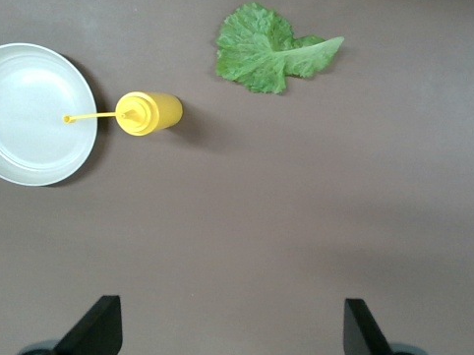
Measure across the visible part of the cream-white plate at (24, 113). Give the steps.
Real size ≈ 19.9 cm
Opposite edges: (26, 43), (26, 185)
Size in pixels = 185 - 43 = 142 px
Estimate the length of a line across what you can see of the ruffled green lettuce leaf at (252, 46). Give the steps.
Real size ≈ 14.6 cm
Opposite edges: (218, 32), (317, 72)
Size in pixels = sqrt((317 - 218)^2 + (72 - 32)^2) = 107 px
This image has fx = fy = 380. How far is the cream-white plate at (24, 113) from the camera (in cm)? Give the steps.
Depth = focal length * real size / size in pixels = 380 * 19.9 / 142 = 53.3 cm
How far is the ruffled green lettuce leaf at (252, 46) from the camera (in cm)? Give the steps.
Depth = focal length * real size / size in pixels = 380 * 14.6 / 107 = 51.9 cm
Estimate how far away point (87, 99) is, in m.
0.533
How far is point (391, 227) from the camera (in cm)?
57.7
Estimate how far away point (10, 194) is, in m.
0.577
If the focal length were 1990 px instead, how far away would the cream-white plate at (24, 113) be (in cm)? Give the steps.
Depth = focal length * real size / size in pixels = 1990 * 19.9 / 142 = 278.9 cm
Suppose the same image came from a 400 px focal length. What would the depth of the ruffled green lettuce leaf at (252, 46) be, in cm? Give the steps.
Depth = focal length * real size / size in pixels = 400 * 14.6 / 107 = 54.6 cm
